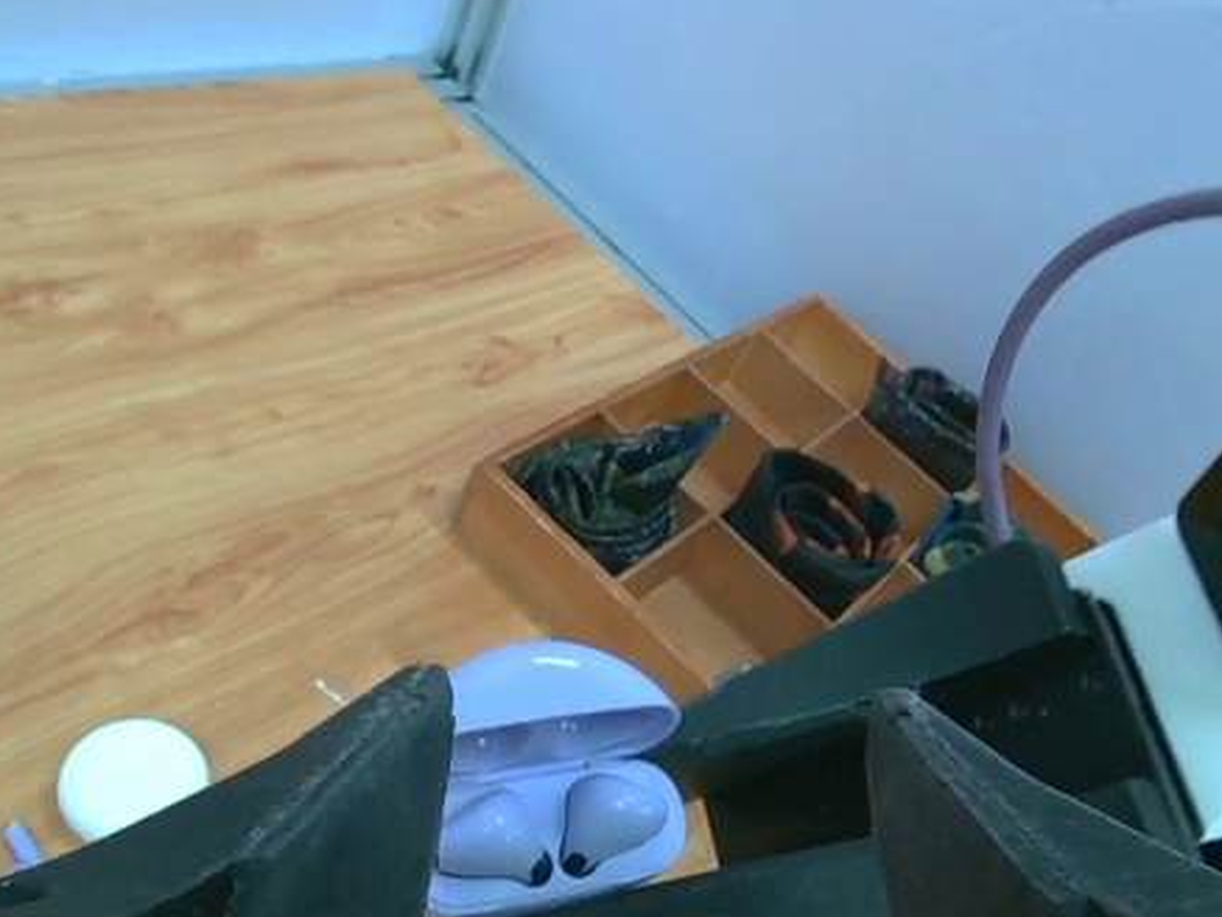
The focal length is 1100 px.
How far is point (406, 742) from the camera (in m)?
0.127
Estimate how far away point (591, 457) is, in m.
0.519
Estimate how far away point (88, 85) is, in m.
0.652
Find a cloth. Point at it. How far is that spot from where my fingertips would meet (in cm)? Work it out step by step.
Where the fingertips would meet: pixel (652, 705), depth ≈ 14.9 cm
Cloth: pixel (829, 532), depth ≈ 58.7 cm
Ahead = object depth - fingertip depth = 58.7 - 14.9 = 43.8 cm
Right of the fingertips ≈ 9.3 cm
Down from the fingertips ≈ -3.8 cm
Straight-line distance = √(ahead² + right² + down²) = √(43.8² + 9.3² + (-3.8)²) = 44.9 cm
